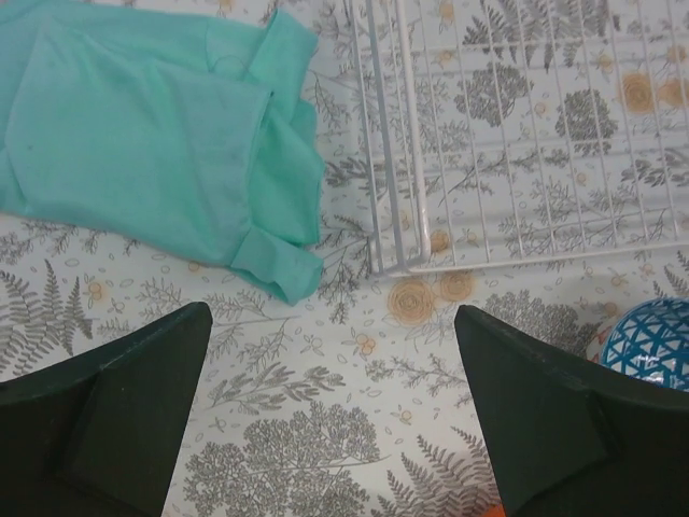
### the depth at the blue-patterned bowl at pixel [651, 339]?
Its depth is about 351mm.

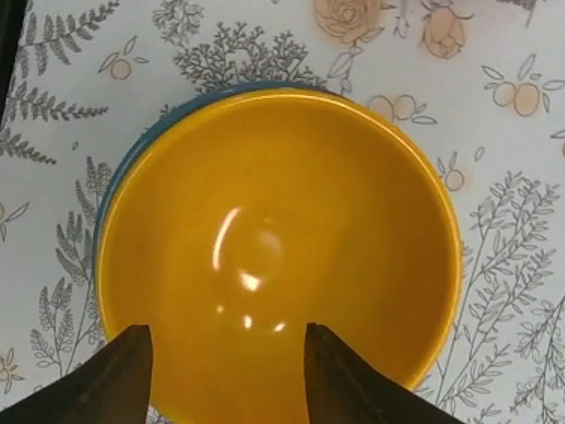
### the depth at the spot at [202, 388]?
Its depth is about 190mm.

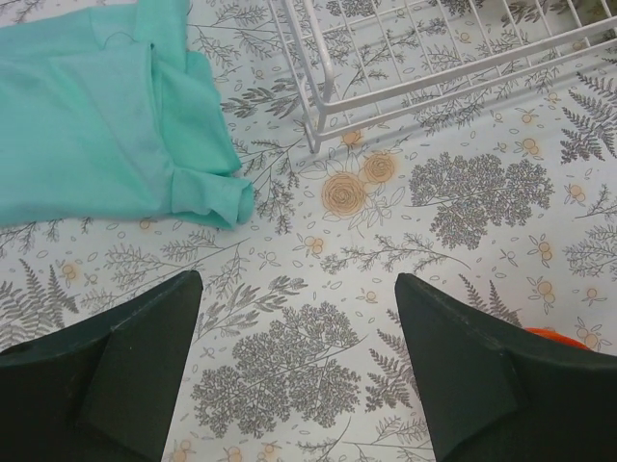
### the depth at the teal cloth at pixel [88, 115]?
Its depth is about 321mm.

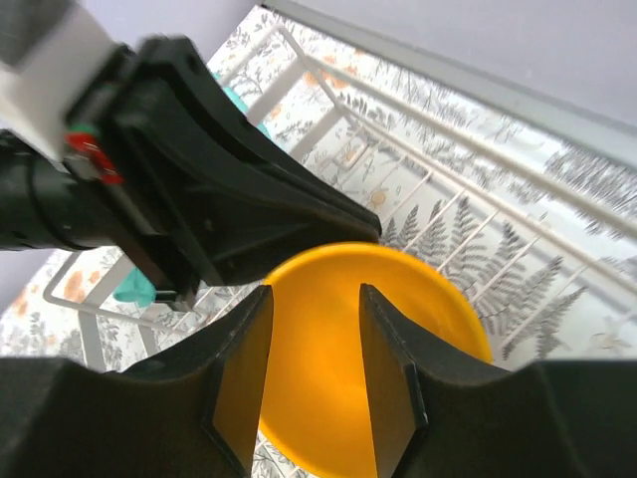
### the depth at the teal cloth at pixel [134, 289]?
Its depth is about 402mm.

